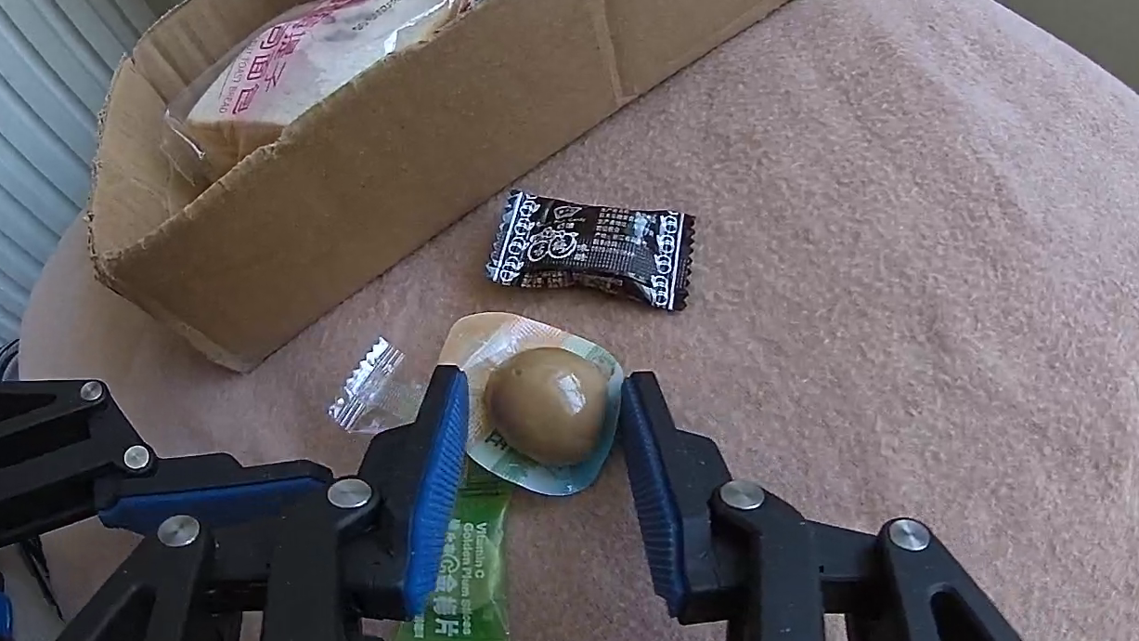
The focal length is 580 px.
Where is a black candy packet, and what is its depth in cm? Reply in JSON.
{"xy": [551, 243], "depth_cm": 14.6}
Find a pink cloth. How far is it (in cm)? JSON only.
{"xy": [979, 302], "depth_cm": 10.9}
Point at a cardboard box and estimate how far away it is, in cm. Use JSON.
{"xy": [242, 264], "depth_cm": 13.1}
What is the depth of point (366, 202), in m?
0.143
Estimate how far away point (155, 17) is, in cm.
36.7
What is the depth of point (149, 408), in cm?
16.3
